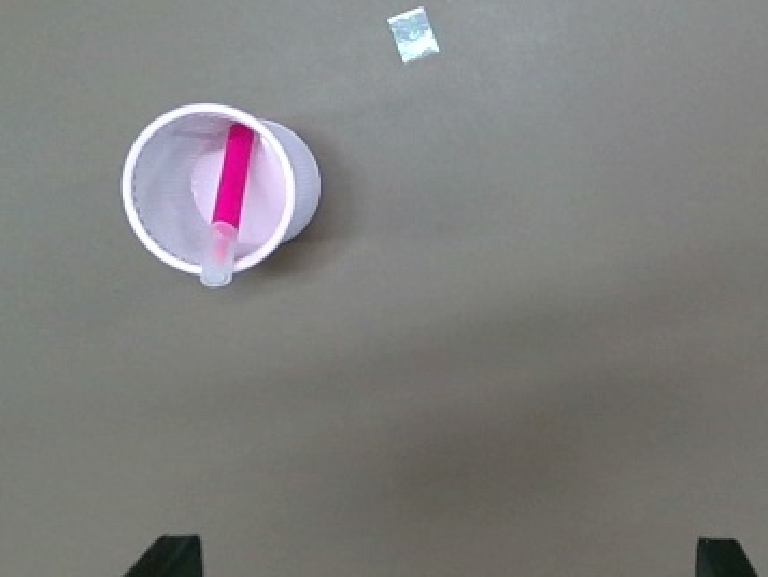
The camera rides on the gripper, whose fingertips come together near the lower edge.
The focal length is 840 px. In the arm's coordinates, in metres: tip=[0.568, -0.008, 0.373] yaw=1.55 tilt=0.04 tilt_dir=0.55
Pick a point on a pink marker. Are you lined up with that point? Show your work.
Pink marker: at (220, 259)
Spot straight below the gripper: (476, 265)
Offset right in the picture ≈ -0.132 m
Offset up in the picture ≈ 0.022 m
Picture right, in the arm's axes = (cos(yaw), sin(yaw)) = (cos(1.55), sin(1.55)) = (0.021, 1.000)
Picture up, in the arm's axes = (-sin(yaw), cos(yaw)) = (-1.000, 0.021)
Move = offset right * picture right + offset up * picture up = -0.132 * (0.021, 1.000) + 0.022 * (-1.000, 0.021) = (-0.025, -0.132) m
Target = tip + move = (0.568, -0.008) + (-0.025, -0.132) = (0.543, -0.140) m
Distance to move = sqrt((-0.025)^2 + (-0.132)^2) = 0.134 m
Lined up (within 0.02 m)? 0.134 >= 0.02, so no
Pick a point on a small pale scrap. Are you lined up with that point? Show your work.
Small pale scrap: at (416, 39)
Spot straight below the gripper: (476, 265)
Offset right in the picture ≈ -0.034 m
Offset up in the picture ≈ 0.144 m
Picture right, in the arm's axes = (cos(yaw), sin(yaw)) = (cos(1.55), sin(1.55)) = (0.021, 1.000)
Picture up, in the arm's axes = (-sin(yaw), cos(yaw)) = (-1.000, 0.021)
Move = offset right * picture right + offset up * picture up = -0.034 * (0.021, 1.000) + 0.144 * (-1.000, 0.021) = (-0.145, -0.031) m
Target = tip + move = (0.568, -0.008) + (-0.145, -0.031) = (0.423, -0.039) m
Distance to move = sqrt((-0.145)^2 + (-0.031)^2) = 0.148 m
Lined up (within 0.02 m)? 0.148 >= 0.02, so no
